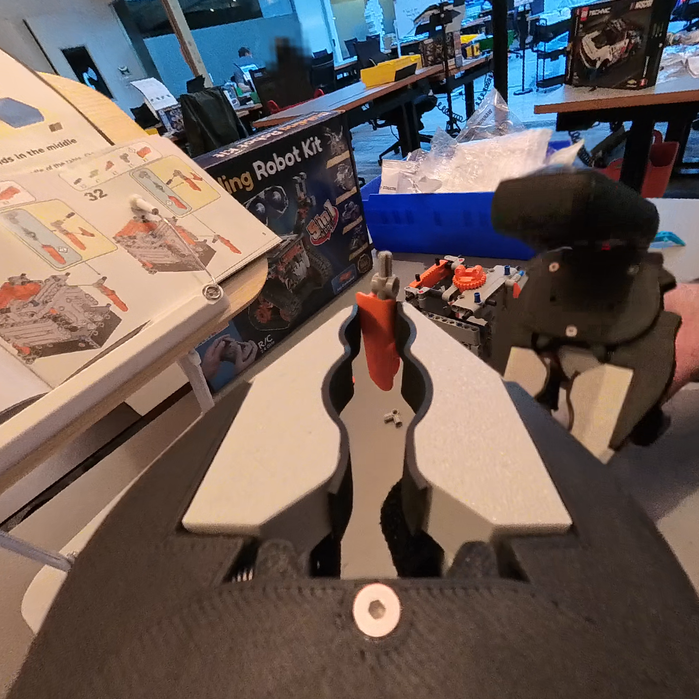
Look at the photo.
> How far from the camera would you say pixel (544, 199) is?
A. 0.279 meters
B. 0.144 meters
B. 0.144 meters
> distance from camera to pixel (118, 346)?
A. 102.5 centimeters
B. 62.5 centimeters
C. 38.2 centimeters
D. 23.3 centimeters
D. 23.3 centimeters
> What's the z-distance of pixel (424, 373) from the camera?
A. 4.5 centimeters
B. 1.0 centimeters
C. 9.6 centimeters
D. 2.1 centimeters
C. 9.6 centimeters
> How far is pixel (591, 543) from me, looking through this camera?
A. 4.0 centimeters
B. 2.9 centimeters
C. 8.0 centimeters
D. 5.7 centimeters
D. 5.7 centimeters
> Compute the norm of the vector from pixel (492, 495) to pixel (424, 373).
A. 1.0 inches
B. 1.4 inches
B. 1.4 inches
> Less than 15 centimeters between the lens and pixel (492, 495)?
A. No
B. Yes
B. Yes
